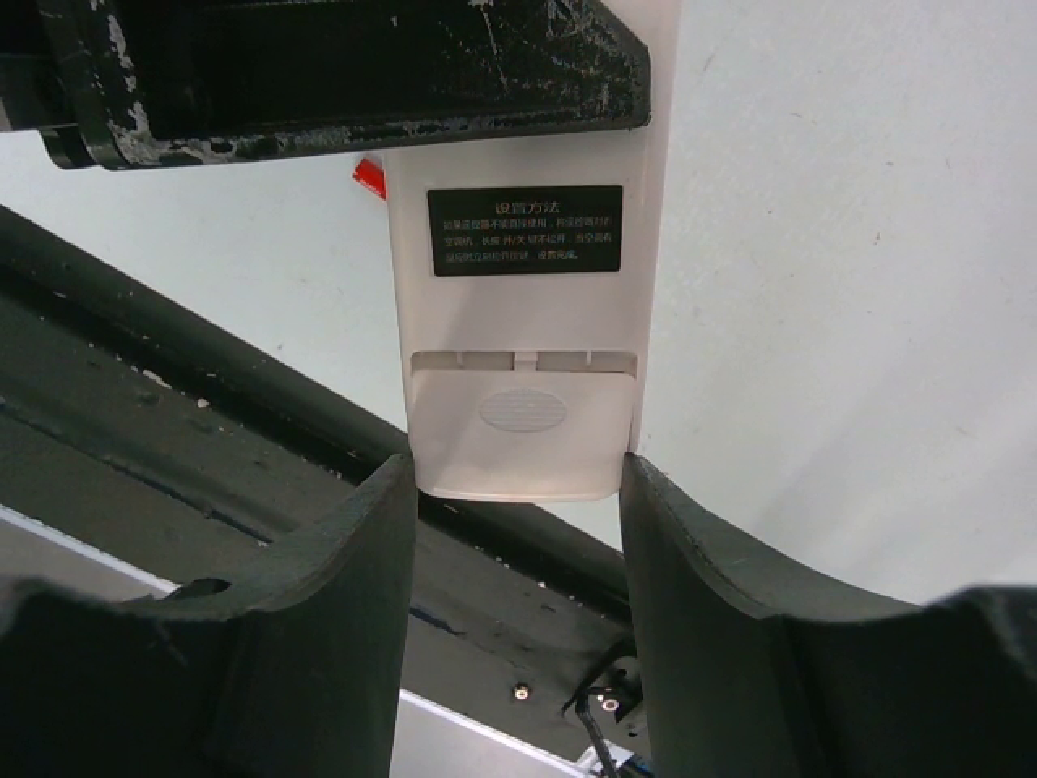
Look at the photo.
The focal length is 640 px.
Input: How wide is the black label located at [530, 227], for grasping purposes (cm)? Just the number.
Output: 1.7
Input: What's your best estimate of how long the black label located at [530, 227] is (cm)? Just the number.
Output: 3.9
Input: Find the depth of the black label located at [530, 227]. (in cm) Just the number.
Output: 12.7
